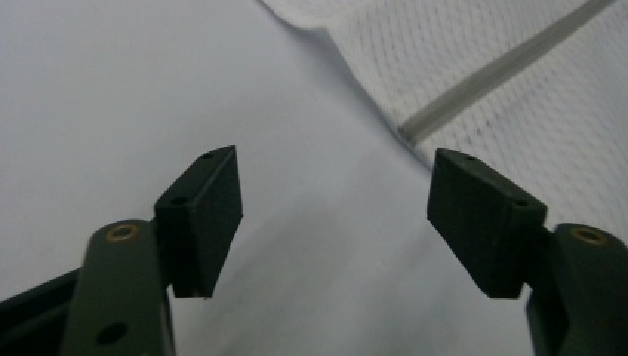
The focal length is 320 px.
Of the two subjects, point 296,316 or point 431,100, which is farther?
point 431,100

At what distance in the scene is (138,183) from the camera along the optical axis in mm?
140

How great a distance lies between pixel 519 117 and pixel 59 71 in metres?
0.239

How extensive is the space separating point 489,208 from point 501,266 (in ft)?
0.047

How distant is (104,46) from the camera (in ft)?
0.579

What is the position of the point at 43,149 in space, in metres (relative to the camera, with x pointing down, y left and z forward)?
(-0.013, 0.124, 0.146)

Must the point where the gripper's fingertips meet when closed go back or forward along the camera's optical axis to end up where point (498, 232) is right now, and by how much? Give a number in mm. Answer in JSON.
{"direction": "back", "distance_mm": 35}

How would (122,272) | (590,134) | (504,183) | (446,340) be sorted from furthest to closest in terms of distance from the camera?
(590,134)
(446,340)
(504,183)
(122,272)

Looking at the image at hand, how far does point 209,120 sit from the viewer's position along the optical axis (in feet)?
0.512

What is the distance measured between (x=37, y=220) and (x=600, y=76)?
0.940 ft

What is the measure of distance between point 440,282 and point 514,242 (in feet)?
0.183

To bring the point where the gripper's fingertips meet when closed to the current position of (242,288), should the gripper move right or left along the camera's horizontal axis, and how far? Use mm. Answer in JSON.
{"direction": "left", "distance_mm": 37}

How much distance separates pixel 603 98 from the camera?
0.170 meters

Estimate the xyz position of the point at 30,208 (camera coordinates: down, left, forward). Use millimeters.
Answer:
(13, 119, 133)

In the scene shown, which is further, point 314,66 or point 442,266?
point 314,66

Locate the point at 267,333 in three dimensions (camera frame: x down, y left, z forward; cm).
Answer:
(5.6, 1.7, 11.5)

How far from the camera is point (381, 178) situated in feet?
0.475

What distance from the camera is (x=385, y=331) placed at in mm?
117

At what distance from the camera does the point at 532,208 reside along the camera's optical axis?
2.87 inches

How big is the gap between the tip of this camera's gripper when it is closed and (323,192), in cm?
3.0

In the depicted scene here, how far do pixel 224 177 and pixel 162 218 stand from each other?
23mm

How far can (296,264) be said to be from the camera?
127mm

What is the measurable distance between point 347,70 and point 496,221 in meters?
0.121

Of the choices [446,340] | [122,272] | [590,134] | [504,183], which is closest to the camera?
[122,272]

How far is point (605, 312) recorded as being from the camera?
0.172 ft

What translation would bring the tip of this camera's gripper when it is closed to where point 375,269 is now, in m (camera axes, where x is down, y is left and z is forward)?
(0.034, -0.014, 0.015)

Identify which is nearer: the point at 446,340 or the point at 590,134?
the point at 446,340
